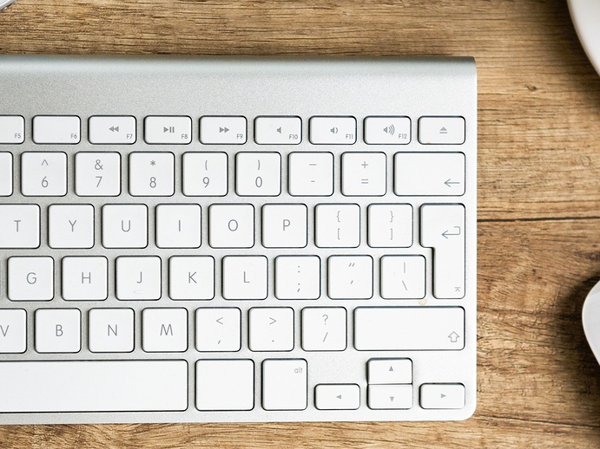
Figure out the length of the shift key at (x=410, y=328). (Unit: cm)

3.9

